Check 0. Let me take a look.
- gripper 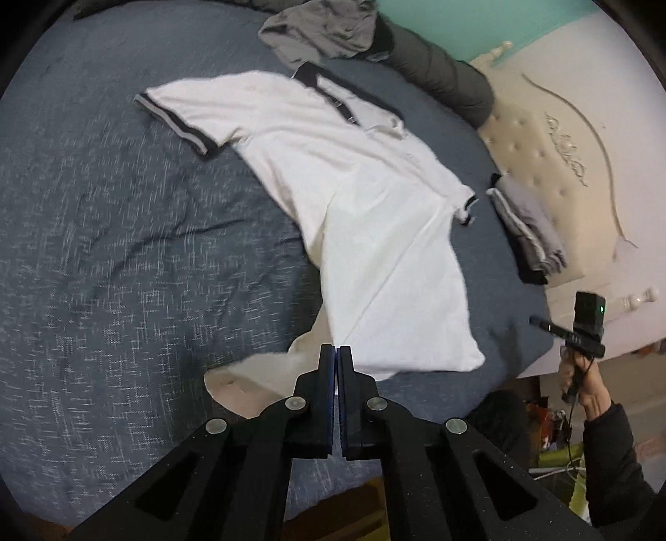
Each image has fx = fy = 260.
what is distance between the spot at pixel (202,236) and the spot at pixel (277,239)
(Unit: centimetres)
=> around 8.6cm
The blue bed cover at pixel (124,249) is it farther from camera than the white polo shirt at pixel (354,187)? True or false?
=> false
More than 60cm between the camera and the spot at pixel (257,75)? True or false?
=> false
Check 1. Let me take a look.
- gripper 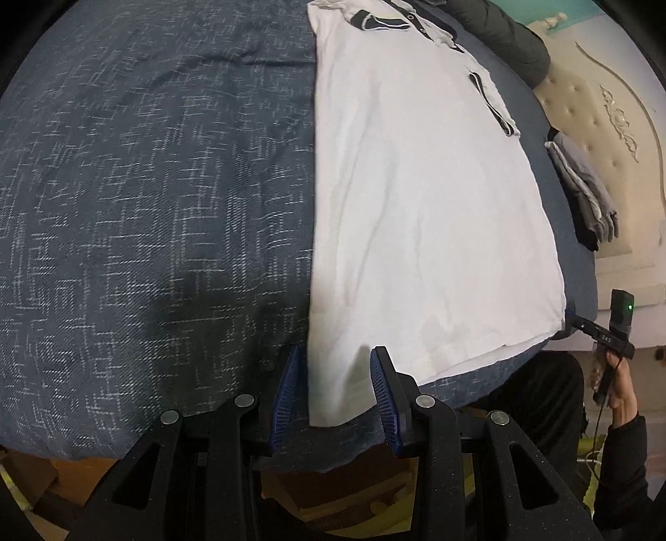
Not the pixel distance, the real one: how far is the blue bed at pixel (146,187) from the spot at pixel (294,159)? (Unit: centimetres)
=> around 8.9cm
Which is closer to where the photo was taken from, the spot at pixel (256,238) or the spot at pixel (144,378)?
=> the spot at pixel (144,378)
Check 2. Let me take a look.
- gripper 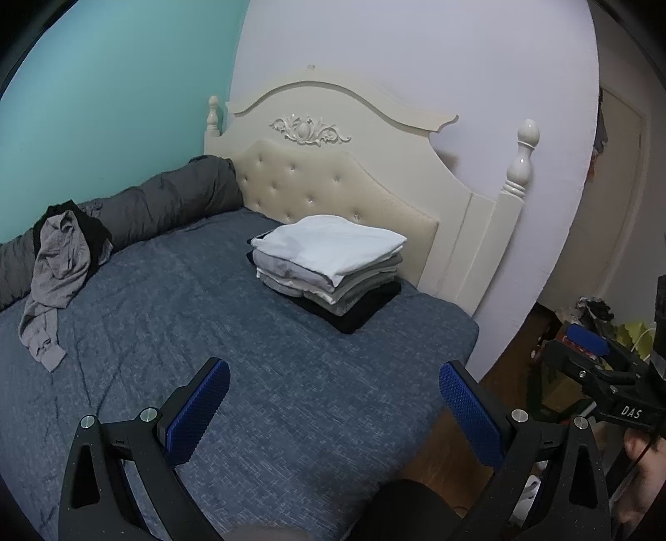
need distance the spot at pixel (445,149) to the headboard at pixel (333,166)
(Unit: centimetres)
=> around 35.9cm
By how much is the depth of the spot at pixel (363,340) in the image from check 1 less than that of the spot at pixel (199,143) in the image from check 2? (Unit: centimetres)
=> 97.8cm
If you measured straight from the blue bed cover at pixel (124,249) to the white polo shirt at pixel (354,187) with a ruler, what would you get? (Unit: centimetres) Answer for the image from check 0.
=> around 30.7cm
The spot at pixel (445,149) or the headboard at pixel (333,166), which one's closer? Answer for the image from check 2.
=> the spot at pixel (445,149)
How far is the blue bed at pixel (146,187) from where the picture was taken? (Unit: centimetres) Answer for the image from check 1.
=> around 10.0cm
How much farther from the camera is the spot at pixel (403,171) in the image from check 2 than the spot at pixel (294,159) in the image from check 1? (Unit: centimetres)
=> 51.5cm
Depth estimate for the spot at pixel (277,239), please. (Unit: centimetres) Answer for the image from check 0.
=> around 28.3cm
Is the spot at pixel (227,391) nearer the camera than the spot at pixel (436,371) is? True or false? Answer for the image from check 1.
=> true
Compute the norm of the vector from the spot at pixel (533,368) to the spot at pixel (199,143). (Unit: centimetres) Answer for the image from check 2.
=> around 227.3cm
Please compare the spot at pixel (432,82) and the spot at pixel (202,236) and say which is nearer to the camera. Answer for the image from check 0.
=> the spot at pixel (202,236)
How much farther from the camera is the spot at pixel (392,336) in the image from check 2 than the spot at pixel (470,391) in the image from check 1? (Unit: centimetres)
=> 39.1cm
